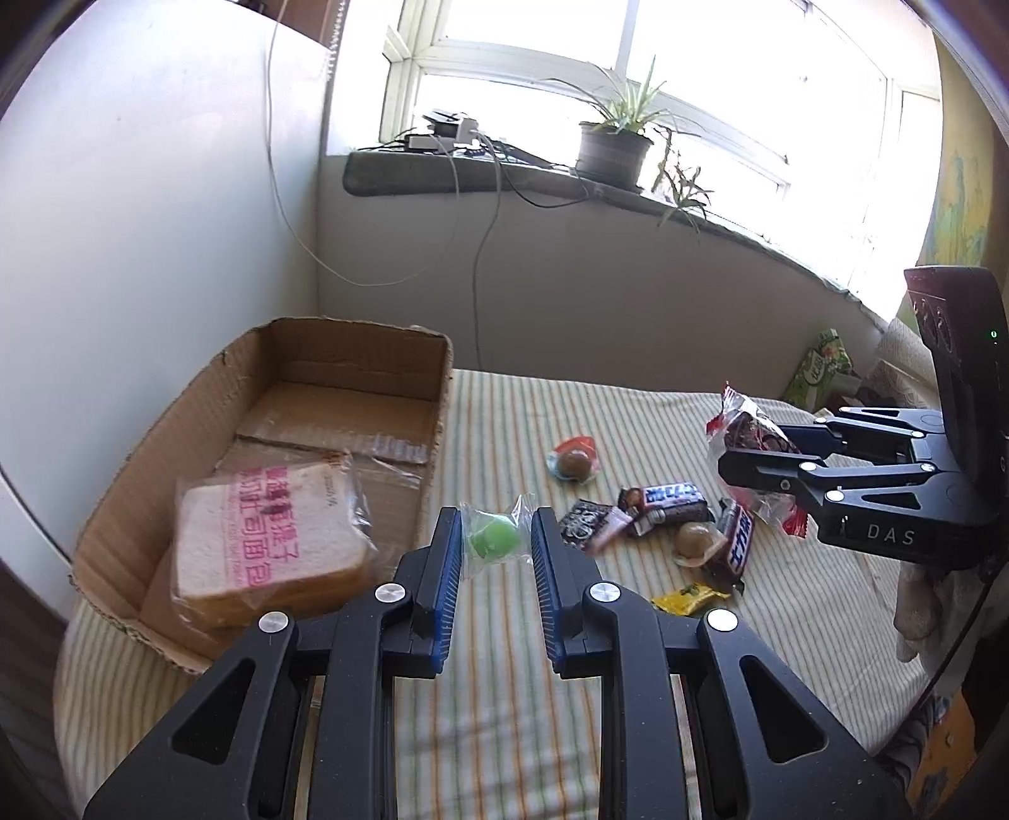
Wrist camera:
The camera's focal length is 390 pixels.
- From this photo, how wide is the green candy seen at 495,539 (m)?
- 0.012 m
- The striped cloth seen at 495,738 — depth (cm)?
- 13.4 cm
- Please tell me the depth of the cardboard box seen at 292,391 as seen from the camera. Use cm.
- 29.8 cm
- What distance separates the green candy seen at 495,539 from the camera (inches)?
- 4.6 in
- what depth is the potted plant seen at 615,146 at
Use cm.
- 53.2 cm
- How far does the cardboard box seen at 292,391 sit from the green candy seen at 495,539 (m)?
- 0.258 m
